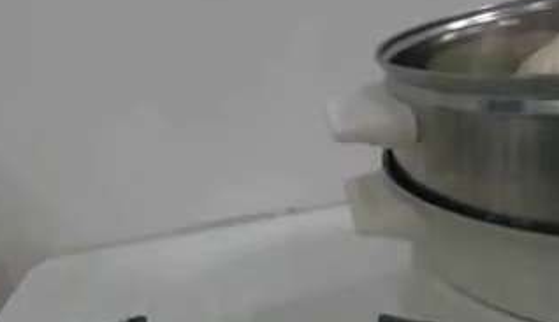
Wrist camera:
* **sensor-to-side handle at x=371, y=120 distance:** 0.331 m
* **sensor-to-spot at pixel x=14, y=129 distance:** 0.660 m
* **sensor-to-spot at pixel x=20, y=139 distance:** 0.664 m
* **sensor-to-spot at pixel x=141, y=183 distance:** 0.687 m
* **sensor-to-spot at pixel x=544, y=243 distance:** 0.274 m
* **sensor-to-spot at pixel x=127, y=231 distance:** 0.704 m
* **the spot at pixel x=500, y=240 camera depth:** 0.293 m
